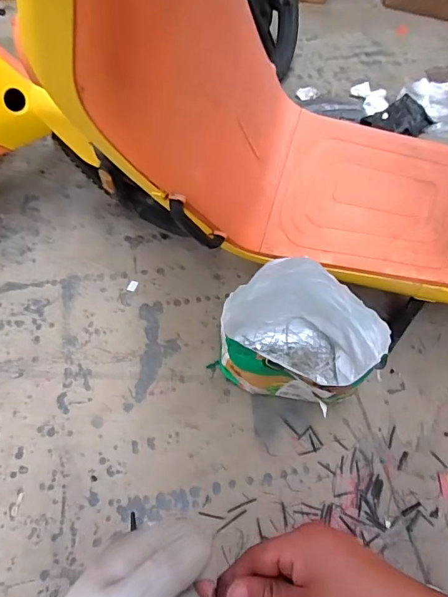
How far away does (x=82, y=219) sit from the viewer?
113.5 cm

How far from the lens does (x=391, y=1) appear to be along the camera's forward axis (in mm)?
1679

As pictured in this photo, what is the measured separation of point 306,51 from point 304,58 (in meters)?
0.034

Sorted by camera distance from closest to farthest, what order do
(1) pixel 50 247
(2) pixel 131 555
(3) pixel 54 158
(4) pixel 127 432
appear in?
(2) pixel 131 555
(4) pixel 127 432
(1) pixel 50 247
(3) pixel 54 158

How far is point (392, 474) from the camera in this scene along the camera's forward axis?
0.755 meters

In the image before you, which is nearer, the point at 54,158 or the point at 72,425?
the point at 72,425

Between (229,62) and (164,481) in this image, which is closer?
(229,62)

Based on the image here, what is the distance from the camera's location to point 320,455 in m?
0.774

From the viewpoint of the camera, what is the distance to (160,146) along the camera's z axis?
52.6cm

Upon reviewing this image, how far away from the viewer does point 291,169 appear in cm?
77.5

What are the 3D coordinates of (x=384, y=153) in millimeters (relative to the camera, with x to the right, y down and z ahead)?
(268, -234, 745)

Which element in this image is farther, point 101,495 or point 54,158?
point 54,158

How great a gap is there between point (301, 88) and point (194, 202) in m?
0.959

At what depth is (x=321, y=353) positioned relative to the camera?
2.823 feet

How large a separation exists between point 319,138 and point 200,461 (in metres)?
0.614

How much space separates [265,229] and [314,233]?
0.085 metres

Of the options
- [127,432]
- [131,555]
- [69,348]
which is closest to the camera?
[131,555]

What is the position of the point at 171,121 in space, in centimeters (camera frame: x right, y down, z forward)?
(-5.7, -19.1, 50.7)

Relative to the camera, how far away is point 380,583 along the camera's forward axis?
22.8 centimetres

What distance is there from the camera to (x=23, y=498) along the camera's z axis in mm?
751

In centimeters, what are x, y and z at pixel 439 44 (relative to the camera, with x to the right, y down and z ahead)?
(72.7, -83.5, 154.5)

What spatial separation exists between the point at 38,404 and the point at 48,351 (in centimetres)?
11.9

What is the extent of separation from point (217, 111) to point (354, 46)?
3.929 feet
